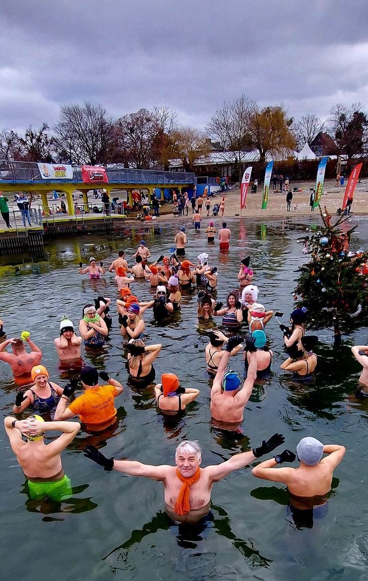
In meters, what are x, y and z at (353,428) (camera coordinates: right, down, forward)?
(2.86, 2.30, 6.14)

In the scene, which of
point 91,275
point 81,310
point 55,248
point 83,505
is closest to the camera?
point 83,505

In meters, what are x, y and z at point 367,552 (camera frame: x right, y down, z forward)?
(2.06, 2.91, 4.17)

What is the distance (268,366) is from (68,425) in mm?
4409

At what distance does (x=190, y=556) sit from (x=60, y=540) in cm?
160

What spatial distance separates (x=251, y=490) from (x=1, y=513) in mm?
3364

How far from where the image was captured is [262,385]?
7438 mm

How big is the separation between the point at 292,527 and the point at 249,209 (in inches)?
1475

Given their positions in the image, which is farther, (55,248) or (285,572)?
(55,248)

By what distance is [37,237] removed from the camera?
25283 mm

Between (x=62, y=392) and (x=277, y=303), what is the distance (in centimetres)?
798

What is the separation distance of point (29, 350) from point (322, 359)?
24.1 ft

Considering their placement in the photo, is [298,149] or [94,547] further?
[298,149]

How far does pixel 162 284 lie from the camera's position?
13.5m

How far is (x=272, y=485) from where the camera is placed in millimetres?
5189

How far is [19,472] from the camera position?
18.3 ft

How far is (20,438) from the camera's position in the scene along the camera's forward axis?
484 centimetres

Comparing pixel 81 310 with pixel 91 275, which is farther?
pixel 91 275

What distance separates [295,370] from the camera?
23.9 feet

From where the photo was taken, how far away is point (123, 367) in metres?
8.43

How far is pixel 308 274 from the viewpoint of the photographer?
8.13 m

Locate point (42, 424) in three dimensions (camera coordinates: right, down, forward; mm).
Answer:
(-1794, 1682, 4636)

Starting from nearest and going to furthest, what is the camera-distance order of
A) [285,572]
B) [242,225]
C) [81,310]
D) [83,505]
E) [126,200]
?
[285,572] → [83,505] → [81,310] → [242,225] → [126,200]
